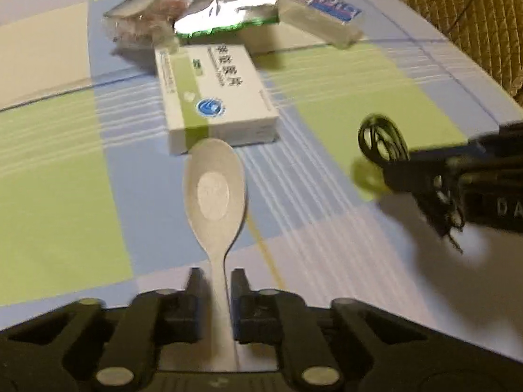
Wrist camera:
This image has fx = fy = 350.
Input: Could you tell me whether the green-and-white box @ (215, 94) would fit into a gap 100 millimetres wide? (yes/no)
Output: Yes
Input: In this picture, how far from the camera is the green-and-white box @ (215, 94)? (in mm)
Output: About 217 millimetres
